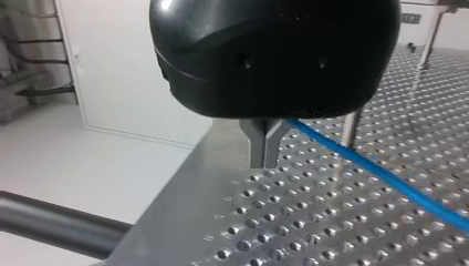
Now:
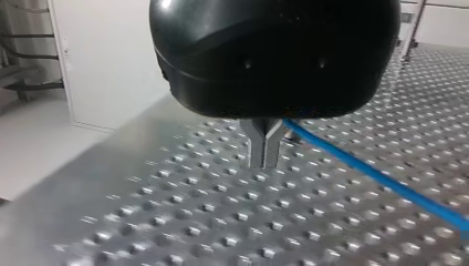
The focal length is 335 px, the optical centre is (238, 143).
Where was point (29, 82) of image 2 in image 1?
[38, 87]
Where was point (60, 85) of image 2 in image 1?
[69, 90]
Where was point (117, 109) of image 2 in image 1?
[129, 112]
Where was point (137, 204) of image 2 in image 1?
[234, 224]
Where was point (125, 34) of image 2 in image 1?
[135, 39]
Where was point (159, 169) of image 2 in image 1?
[240, 190]
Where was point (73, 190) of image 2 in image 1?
[177, 213]
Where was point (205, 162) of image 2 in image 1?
[276, 182]
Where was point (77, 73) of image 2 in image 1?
[88, 78]
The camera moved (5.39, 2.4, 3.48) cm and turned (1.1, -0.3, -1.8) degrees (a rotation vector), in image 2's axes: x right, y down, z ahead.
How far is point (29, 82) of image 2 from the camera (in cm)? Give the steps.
Same point in image 1: (38, 87)
Lens distortion: small
With the camera's turn undone = (38, 87) rotated by (-1.1, 0.3, 1.8) degrees = (43, 88)
Parallax in x = 43 - 29 = 14 px
Pixels from centre = 43 - 238 = -195 px
Depth = (focal length · move right - pixels from centre · move ahead) / parallax = (335 · 5.39 - (-195) · 3.48) / 14 = (1805.65 - (-678.6)) / 14 = 2484.25 / 14 = 177.4 cm
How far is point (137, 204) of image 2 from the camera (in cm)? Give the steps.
Same point in image 1: (234, 224)
Lens distortion: small
With the camera's turn undone = (234, 224) rotated by (-1.1, 0.3, 1.8) degrees = (233, 231)
Parallax in x = 233 - 137 = 96 px
Pixels from centre = 233 - 238 = -5 px
Depth = (focal length · move right - pixels from centre · move ahead) / parallax = (335 · 5.39 - (-5) · 3.48) / 96 = (1805.65 - (-17.4)) / 96 = 1823.05 / 96 = 19.0 cm
